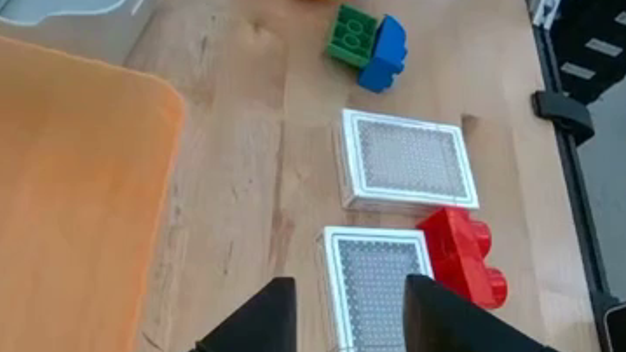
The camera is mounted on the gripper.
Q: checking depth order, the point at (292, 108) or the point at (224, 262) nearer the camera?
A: the point at (224, 262)
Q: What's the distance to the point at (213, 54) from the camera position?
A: 0.383 m
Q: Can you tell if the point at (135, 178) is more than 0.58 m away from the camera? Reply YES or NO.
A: NO
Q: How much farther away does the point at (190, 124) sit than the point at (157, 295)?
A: 0.061 m
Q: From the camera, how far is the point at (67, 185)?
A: 0.298 m
